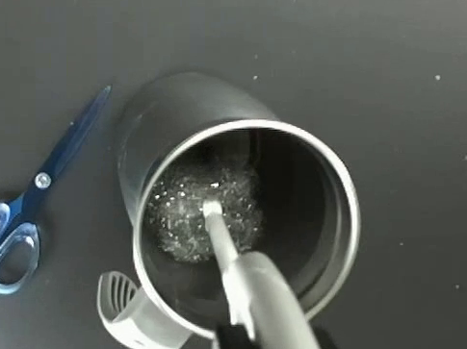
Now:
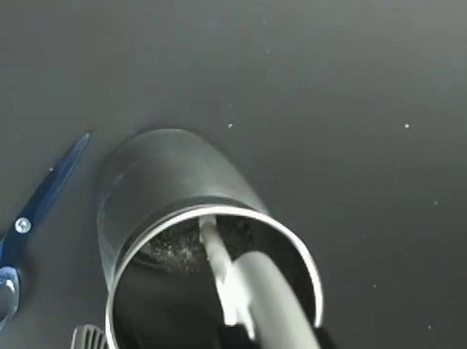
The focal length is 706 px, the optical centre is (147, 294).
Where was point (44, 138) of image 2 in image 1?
[64, 90]
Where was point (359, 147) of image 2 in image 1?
[386, 97]
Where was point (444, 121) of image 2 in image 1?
out of view
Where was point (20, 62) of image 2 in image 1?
[39, 10]
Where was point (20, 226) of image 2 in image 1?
[40, 181]
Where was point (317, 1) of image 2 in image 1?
out of view
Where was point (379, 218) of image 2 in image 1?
[406, 171]
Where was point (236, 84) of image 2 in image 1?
[260, 31]
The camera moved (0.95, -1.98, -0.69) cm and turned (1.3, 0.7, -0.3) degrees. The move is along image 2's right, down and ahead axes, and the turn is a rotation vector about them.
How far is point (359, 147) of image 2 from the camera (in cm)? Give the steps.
Same point in image 1: (386, 97)
Lens distortion: small
Corrected for the turn = (386, 97) rotated by (-1.3, -0.7, 0.3) degrees = (376, 116)
Parallax in y = 116 - 147 = -31 px
Pixels from centre = 116 - 294 = -178 px
Depth = (focal length × move down - pixels from centre × move ahead) / parallax = (706 × (-1.98) - (-178) × (-0.69)) / (-31) = (-1397.88 - 122.82) / (-31) = -1520.7 / (-31) = 49.1 cm
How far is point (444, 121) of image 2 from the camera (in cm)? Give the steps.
Same point in image 1: out of view, so can't triangulate
Depth ≈ 48.5 cm
